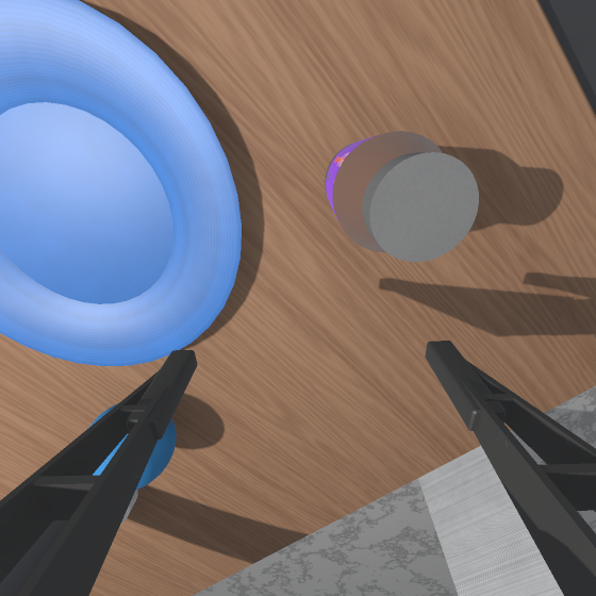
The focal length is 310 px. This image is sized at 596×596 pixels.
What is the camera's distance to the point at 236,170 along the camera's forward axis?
0.189 m

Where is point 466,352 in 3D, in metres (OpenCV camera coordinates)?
(0.131, 0.043, 0.239)

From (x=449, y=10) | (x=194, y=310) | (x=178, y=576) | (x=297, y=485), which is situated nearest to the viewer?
(x=449, y=10)

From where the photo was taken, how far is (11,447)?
0.985ft

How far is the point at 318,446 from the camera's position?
0.287m

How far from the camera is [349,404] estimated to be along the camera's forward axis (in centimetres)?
26.5

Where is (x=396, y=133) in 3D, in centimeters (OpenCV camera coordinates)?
(3.4, -5.8, 10.8)

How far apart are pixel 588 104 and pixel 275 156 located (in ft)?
0.578

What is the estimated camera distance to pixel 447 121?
0.575 ft

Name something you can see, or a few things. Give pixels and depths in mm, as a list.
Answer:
- bottle (401, 196): 85 mm
- plate (105, 193): 193 mm

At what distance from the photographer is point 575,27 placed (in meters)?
0.297

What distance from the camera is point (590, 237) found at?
0.656 ft

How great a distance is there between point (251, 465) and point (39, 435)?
20.3 cm

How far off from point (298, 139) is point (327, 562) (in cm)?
186.9

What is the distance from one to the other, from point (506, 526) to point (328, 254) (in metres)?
1.069

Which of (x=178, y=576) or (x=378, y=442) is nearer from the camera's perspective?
(x=378, y=442)

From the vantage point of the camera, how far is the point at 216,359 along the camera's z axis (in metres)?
0.249

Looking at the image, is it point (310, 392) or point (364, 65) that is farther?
point (310, 392)
